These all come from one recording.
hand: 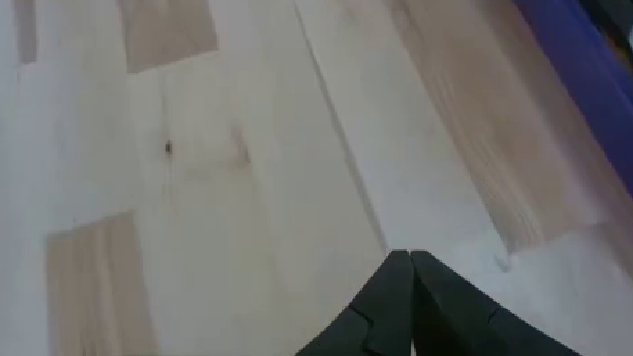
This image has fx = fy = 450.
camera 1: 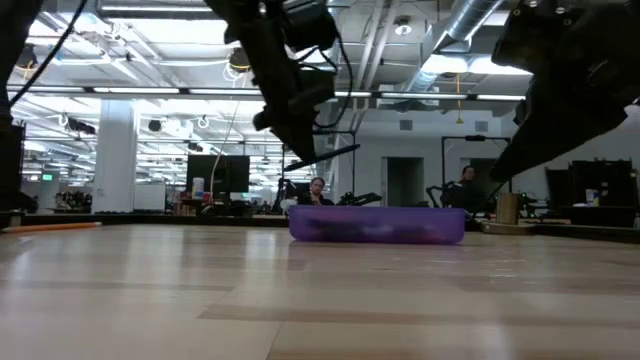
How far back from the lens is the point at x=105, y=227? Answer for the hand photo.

Approximately 19.8 centimeters.

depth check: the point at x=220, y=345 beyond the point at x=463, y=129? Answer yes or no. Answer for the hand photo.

no

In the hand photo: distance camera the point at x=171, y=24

Approximately 24.7 centimeters.

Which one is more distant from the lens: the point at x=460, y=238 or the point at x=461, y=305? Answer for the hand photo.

That would be the point at x=460, y=238.

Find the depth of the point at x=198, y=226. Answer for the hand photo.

Maybe 19.2 centimeters.

